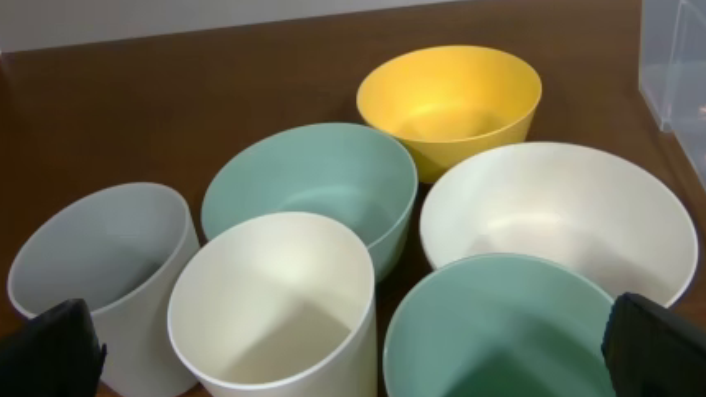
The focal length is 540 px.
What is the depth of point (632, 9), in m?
0.507
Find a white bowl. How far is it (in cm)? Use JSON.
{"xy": [547, 200], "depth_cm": 29.6}
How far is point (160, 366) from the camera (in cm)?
23.2
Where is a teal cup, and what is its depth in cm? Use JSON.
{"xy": [493, 363], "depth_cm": 21.3}
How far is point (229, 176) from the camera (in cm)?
31.2
